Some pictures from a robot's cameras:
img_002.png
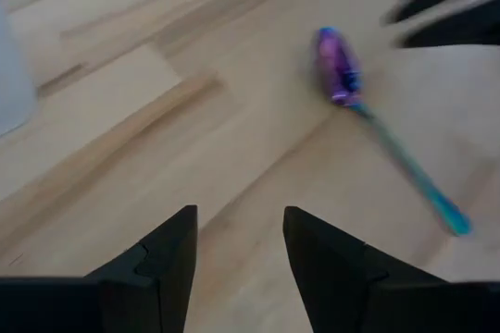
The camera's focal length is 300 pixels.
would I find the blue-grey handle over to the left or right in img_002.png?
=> Right
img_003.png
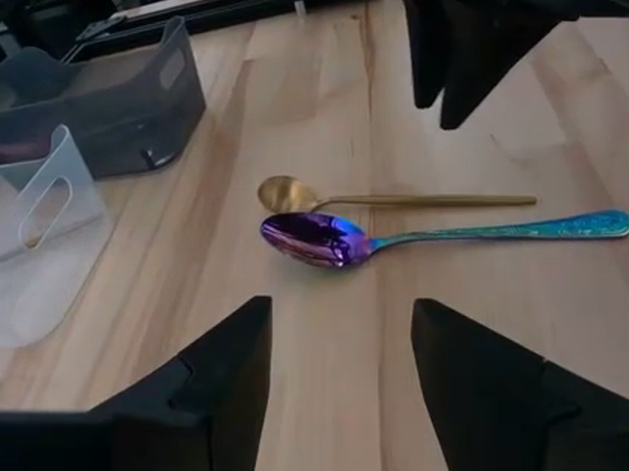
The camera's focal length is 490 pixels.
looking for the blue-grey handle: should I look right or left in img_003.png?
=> Right
